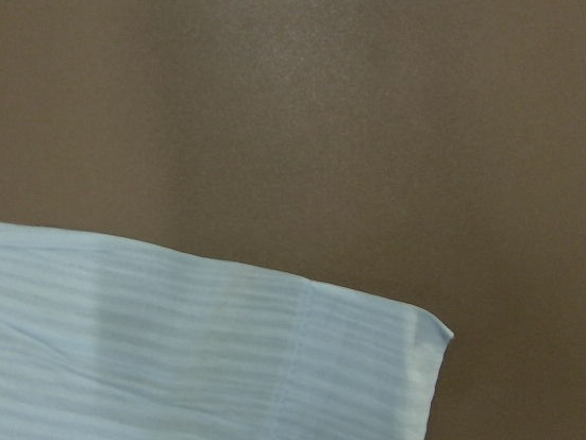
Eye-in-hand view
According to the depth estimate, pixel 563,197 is 16.6cm from the camera.
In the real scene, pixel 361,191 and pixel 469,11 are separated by 7.6cm, point to point.
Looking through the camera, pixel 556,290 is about 16.3cm away.
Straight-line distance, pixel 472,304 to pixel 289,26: 11.5cm.
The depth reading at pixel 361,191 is 16.7cm.
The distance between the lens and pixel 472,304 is 16.3cm.
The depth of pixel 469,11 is 17.2cm.
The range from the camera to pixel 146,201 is 16.7cm.
